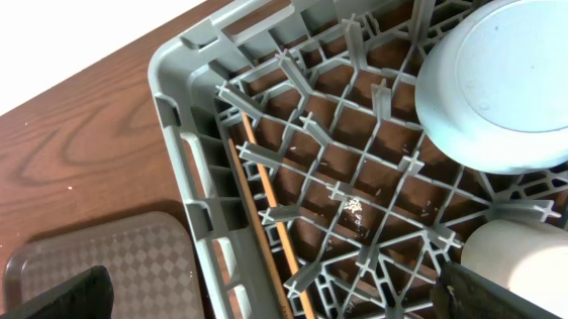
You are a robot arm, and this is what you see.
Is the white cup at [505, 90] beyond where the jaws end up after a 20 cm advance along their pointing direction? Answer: no
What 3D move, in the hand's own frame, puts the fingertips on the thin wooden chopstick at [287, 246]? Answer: Move the gripper 1.7 cm right, 11.5 cm down and 17.3 cm forward.
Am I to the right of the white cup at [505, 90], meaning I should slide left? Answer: no
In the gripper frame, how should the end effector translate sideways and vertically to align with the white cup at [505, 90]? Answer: To line the gripper up with the white cup at [505, 90] in its own frame, it should move 13.7 cm right and 3.7 cm up.
